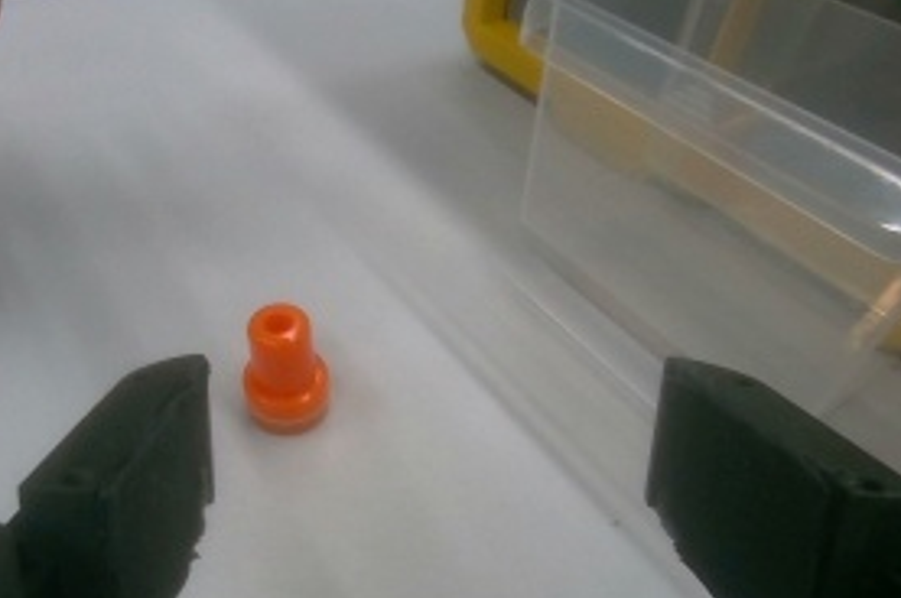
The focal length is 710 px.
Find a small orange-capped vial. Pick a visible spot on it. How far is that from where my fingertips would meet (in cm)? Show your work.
Where the fingertips would meet: at (422, 392), depth ≈ 11.2 cm
Small orange-capped vial: at (287, 372), depth ≈ 19.8 cm
Ahead = object depth − fingertip depth = 19.8 − 11.2 = 8.6 cm
Right of the fingertips ≈ -3.1 cm
Down from the fingertips ≈ -0.1 cm
Distance = √(ahead² + right² + down²) = √(8.6² + (-3.1)² + (-0.1)²) = 9.1 cm
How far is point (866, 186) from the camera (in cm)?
13.7
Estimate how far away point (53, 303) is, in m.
0.251
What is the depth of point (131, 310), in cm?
25.1
